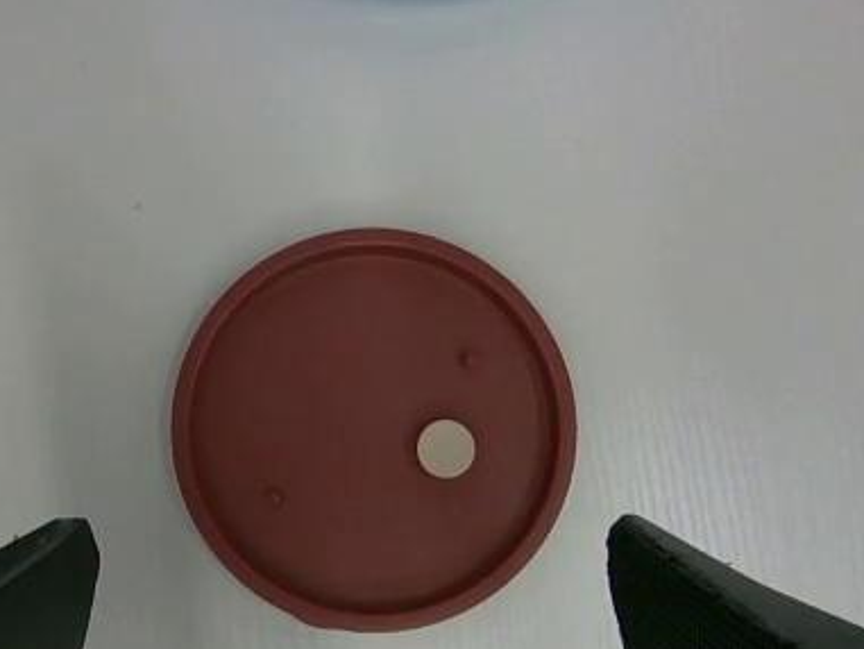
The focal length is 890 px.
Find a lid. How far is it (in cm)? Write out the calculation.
Location: (375, 430)
Edges: (173, 430), (574, 430)
Size in pixels = 574 - 173 = 401 px
Physical size ~ 14.4 cm
Distance = focal length * physical size / size in pixels = 890 * 14.4 / 401 = 32.0 cm
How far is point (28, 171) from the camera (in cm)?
33.0
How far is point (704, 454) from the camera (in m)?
0.33
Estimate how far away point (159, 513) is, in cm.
32.2
